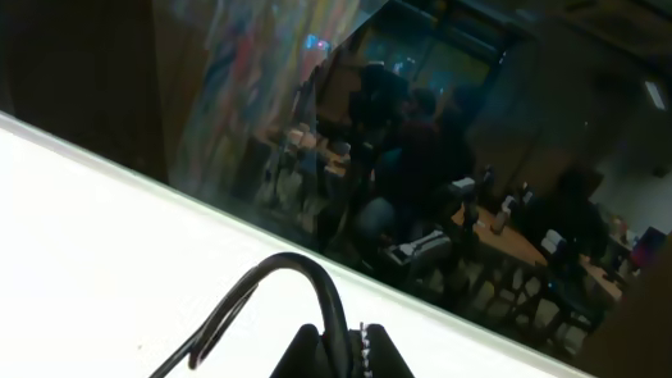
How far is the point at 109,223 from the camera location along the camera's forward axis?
52.5cm

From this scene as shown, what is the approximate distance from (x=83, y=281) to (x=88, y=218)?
3.57 inches

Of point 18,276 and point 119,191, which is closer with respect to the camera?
point 119,191

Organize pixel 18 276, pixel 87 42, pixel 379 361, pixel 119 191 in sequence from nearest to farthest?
pixel 379 361, pixel 119 191, pixel 18 276, pixel 87 42

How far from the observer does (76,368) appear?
23.02 inches

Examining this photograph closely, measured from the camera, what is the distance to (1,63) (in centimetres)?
57.3

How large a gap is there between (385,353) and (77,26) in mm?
727

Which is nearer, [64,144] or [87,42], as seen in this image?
[64,144]

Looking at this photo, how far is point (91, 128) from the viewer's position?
674mm

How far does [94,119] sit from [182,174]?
0.162 metres

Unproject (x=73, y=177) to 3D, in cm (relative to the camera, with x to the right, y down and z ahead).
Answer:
(-32.2, -1.4, 51.4)

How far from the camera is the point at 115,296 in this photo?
551 mm

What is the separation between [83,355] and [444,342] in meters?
0.498

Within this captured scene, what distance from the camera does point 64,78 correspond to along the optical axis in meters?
0.630

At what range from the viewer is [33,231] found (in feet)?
1.757

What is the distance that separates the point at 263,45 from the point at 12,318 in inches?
21.34

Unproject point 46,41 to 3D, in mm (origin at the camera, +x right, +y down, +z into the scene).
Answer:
(-414, -211, 603)

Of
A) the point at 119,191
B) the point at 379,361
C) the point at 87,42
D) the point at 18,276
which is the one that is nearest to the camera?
the point at 379,361

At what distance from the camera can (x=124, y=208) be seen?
520mm

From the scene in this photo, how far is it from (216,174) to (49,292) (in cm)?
30.7

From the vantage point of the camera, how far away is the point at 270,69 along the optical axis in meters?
0.705

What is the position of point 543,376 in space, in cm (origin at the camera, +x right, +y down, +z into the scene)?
(27.5, 24.8, 53.6)

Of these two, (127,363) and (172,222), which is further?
(127,363)
